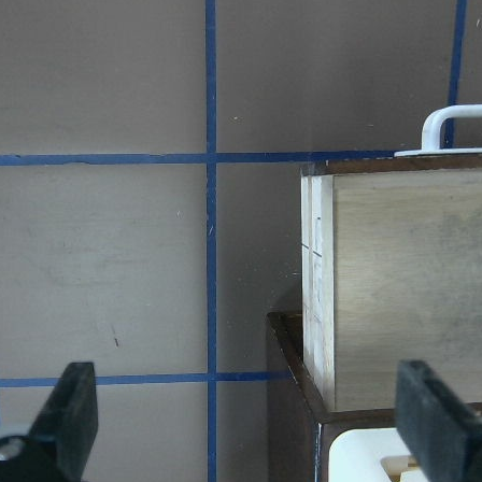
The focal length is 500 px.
I need to line up with the white bar handle. How far sideways? (Unit: mm) No need to be exact. Use a full sentence.
Taken left-right from the claw, the white bar handle is located 142 mm right.
To get the white bar handle straight ahead of the gripper, up or down in its camera view? Use a full sentence.
In this camera frame, the fingers aim at the white bar handle once they move up.
Along the tool's pointing axis, how far past the tip is the white bar handle? (Unit: mm) No need to be exact. Use a full sentence.
Depth-wise, along the approach, the white bar handle lies in front of the fingers by 216 mm.
